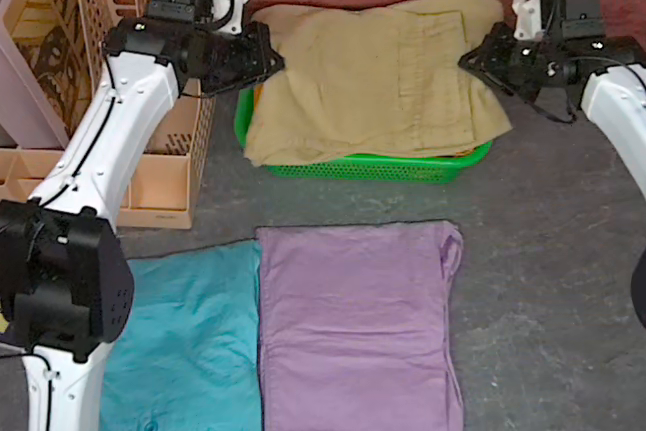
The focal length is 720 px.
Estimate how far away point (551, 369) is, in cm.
92.3
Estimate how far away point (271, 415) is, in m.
0.85
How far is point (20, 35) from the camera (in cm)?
92.7
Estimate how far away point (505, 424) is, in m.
0.88
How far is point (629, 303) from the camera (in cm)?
65.8
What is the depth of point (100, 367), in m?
0.62
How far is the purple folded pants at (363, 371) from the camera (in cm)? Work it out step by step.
Opposite edges: (261, 371), (465, 371)
True size ≈ 25.4 cm
Size in pixels = 465 − 261 = 204 px
Distance = focal length × true size ÷ size in pixels = 720 × 25.4 ÷ 204 = 89.6 cm
